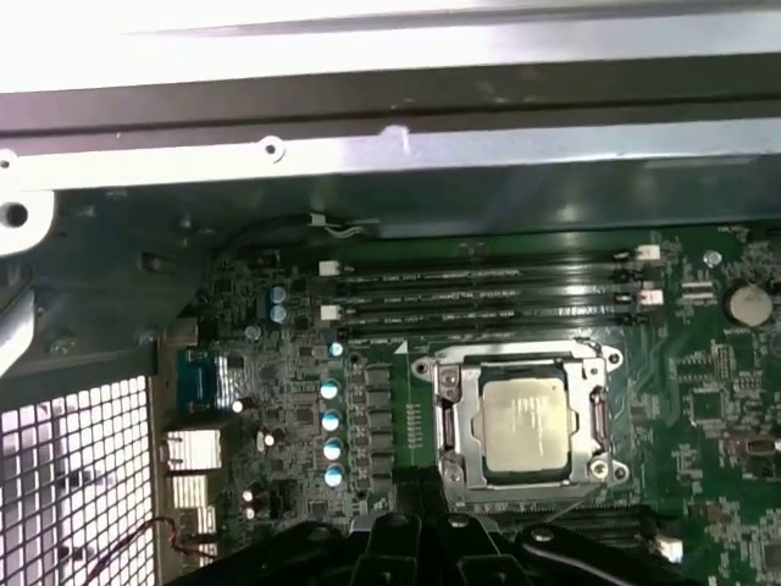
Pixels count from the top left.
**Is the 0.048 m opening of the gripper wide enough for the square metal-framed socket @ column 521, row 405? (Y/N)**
N

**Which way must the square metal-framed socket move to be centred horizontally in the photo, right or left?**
left

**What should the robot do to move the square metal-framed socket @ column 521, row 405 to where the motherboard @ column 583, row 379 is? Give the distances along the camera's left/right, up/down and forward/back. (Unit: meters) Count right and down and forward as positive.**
(0.030, -0.012, 0.002)

